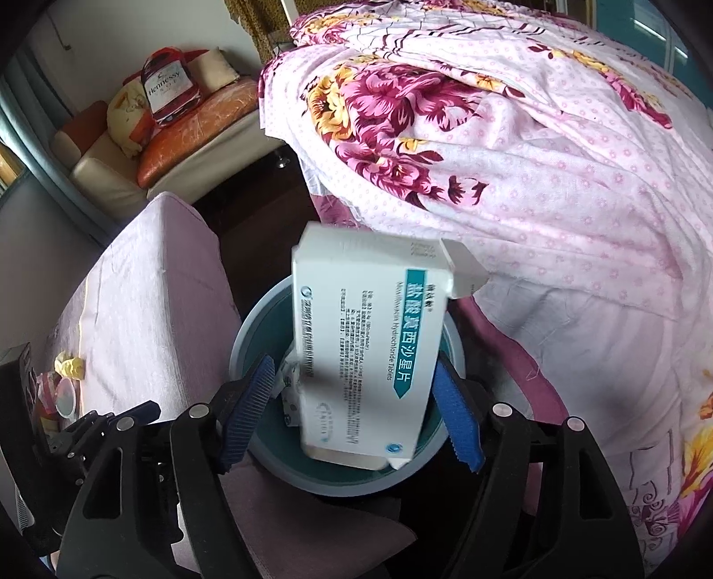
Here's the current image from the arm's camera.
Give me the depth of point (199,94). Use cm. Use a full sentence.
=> Point (199,94) is at a depth of 88.0 centimeters.
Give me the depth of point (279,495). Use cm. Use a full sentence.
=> Point (279,495) is at a depth of 20.5 centimeters.
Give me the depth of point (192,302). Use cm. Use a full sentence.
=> Point (192,302) is at a depth of 30.7 centimeters.
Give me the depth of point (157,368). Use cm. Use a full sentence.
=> Point (157,368) is at a depth of 22.1 centimeters.
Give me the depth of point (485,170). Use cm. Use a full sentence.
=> Point (485,170) is at a depth of 13.8 centimeters.
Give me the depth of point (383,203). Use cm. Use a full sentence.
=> Point (383,203) is at a depth of 27.6 centimeters.
